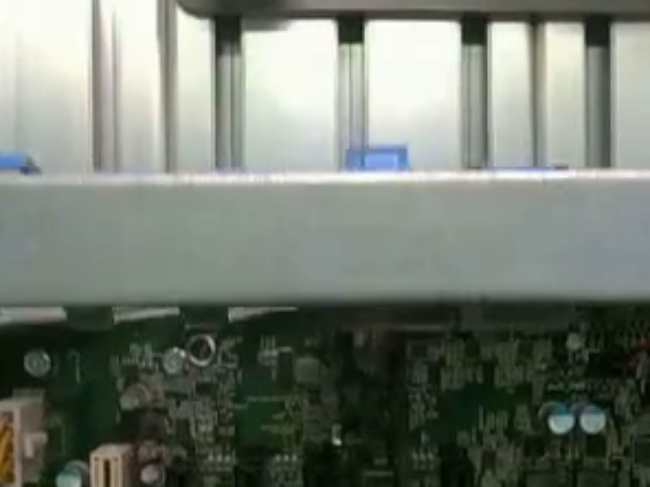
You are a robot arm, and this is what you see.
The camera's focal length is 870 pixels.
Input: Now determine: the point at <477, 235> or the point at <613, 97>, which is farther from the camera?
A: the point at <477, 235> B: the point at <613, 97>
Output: B
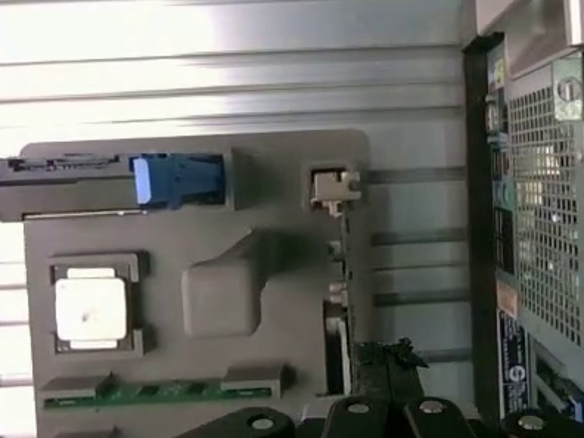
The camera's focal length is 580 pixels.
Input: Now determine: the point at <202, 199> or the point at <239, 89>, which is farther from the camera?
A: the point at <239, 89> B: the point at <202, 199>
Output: A
